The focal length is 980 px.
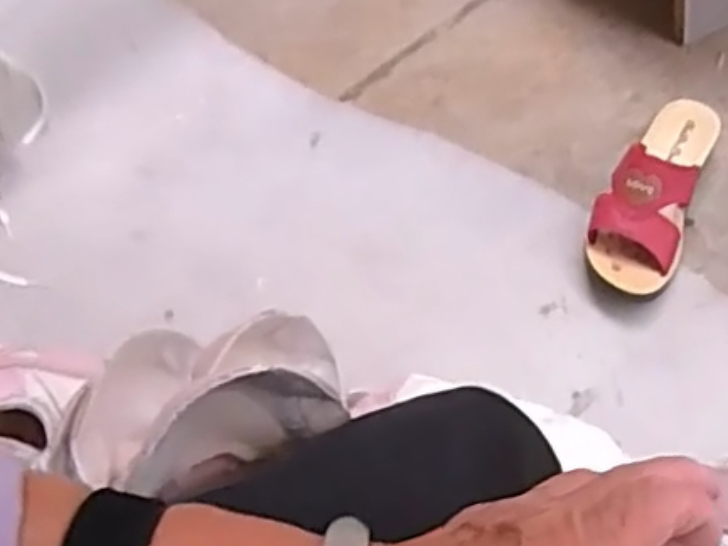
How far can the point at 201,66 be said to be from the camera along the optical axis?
1.079m

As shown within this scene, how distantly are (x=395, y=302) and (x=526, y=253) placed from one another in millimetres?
129

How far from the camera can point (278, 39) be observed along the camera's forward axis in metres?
1.104

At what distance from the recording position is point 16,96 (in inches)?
42.38

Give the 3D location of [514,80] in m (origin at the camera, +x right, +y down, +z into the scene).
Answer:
(0.159, -0.199, 1.037)

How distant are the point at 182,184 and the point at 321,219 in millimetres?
162

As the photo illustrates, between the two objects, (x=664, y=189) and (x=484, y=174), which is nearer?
(x=664, y=189)

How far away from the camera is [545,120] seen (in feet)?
3.303

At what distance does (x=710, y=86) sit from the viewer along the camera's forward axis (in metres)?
0.985

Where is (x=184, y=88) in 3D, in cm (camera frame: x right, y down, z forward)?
(-17.9, -18.6, 107.5)

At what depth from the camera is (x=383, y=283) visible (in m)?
0.913

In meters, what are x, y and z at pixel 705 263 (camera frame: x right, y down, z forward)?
(0.313, -0.010, 0.877)

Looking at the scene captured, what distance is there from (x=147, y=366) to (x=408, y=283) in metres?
0.394

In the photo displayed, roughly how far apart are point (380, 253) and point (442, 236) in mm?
60

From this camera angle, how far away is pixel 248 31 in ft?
3.701

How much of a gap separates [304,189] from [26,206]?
27.4 centimetres

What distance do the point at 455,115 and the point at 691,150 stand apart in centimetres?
24.9

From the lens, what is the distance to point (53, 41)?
109.0cm

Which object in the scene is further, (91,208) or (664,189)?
(91,208)

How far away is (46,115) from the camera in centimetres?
107.3
